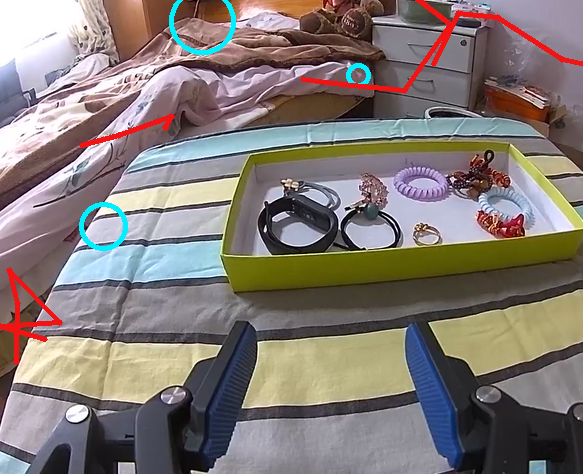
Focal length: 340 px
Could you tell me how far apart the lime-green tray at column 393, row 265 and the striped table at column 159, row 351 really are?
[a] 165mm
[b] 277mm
a

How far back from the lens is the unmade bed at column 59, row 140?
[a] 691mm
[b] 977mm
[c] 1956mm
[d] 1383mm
a

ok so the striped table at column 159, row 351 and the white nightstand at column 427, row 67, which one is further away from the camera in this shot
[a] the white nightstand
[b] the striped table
a

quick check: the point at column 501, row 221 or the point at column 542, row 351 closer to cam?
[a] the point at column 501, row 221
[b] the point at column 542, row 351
b

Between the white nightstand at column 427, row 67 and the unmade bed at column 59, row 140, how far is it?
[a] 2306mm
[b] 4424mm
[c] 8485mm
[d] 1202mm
d

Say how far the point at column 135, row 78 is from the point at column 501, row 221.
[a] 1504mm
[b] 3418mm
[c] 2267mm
a

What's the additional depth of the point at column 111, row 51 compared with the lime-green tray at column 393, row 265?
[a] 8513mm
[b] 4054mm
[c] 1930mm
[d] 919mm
c

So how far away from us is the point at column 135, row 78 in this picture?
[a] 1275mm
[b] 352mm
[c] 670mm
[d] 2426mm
a

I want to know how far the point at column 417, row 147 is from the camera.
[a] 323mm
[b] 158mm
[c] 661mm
a

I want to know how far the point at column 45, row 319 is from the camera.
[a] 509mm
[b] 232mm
b

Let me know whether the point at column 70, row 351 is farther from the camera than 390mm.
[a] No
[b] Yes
a

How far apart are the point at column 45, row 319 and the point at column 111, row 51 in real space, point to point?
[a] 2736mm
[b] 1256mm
a

